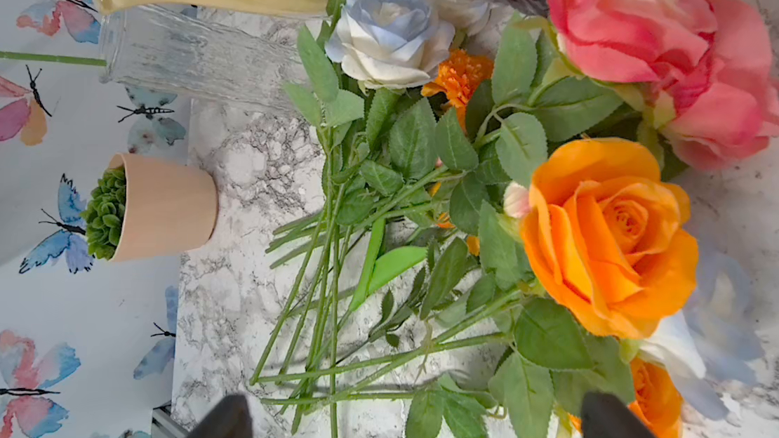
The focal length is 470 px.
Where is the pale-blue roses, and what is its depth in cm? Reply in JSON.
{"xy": [387, 32], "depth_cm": 29.2}
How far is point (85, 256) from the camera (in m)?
0.73
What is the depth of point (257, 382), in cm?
53.7
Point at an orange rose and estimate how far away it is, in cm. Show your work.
Location: (609, 236)
Edge pixels: (547, 292), (668, 184)
Size in the image = √((668 - 547)² + (292 - 184)²) = 162 px
Actual size ≈ 6.7 cm
Depth = focal length × actual size / size in the image = 470 × 6.7 / 162 = 19.4 cm
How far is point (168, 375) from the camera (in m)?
0.79
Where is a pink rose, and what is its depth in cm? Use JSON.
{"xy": [669, 46], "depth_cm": 20.1}
